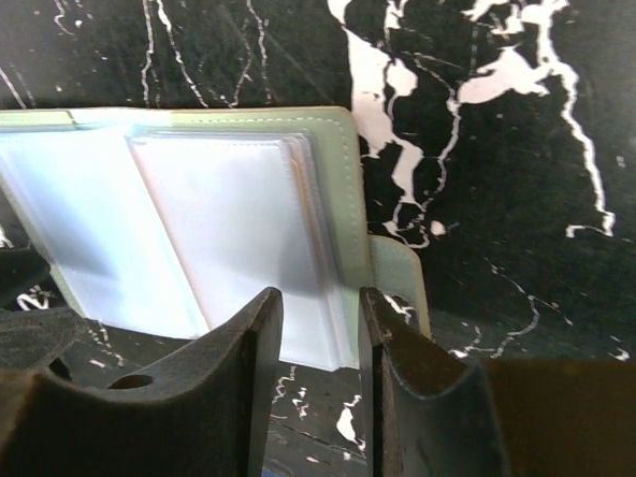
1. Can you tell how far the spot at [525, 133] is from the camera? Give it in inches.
roughly 4.2 in
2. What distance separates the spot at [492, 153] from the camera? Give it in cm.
roughly 11.3 cm
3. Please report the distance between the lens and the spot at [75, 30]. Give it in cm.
roughly 14.6 cm
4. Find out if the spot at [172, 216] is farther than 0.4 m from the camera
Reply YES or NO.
NO
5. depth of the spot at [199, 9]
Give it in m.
roughly 0.124 m
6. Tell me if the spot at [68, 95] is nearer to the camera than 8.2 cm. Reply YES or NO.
NO
